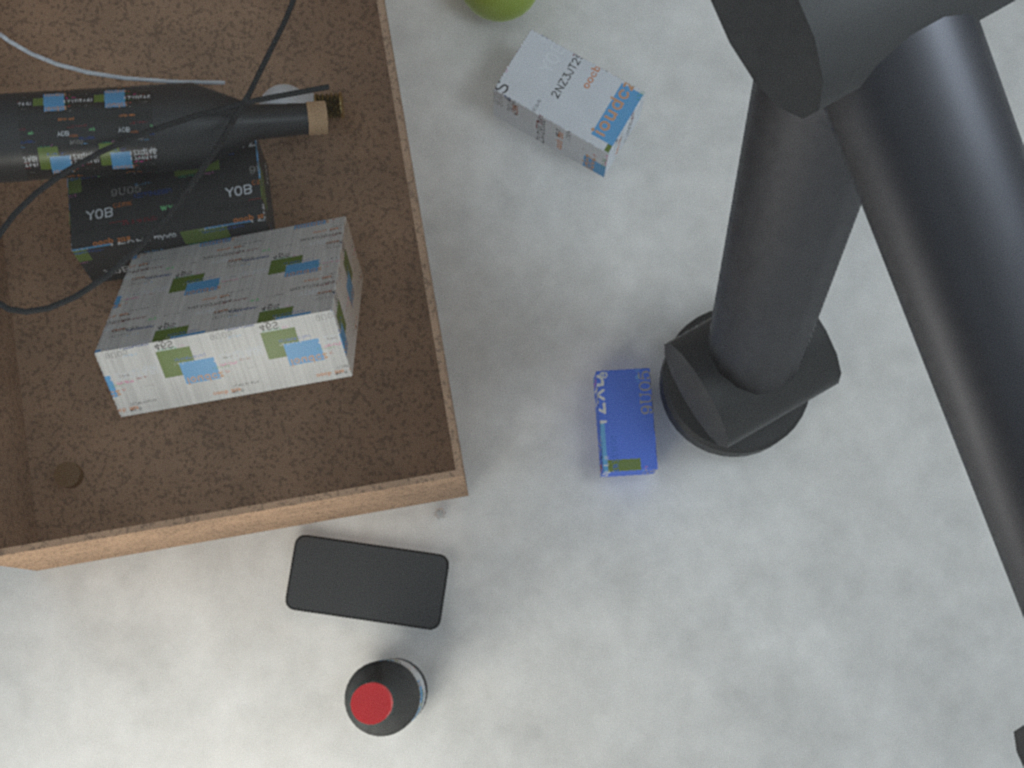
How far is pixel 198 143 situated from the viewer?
1235 mm

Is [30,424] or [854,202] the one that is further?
[30,424]

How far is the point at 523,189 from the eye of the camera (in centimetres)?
136.7

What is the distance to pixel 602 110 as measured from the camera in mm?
1310

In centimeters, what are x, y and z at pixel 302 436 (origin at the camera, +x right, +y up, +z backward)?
(-19.4, -4.9, -132.2)

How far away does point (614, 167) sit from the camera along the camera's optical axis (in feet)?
4.50

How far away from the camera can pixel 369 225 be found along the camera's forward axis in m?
1.36

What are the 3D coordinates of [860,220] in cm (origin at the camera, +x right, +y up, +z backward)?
(33.3, 15.6, -136.4)

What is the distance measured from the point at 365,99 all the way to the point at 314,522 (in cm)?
41.0

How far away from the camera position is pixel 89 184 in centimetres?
128.9

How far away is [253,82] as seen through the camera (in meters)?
1.24

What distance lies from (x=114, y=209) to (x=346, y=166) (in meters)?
0.22

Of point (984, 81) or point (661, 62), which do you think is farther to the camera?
point (661, 62)

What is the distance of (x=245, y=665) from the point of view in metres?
1.29

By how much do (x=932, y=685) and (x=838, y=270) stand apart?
392 millimetres

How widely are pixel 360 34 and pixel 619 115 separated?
27.6 centimetres

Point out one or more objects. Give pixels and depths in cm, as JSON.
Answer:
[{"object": "bottle", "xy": [123, 112], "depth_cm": 121.7}]
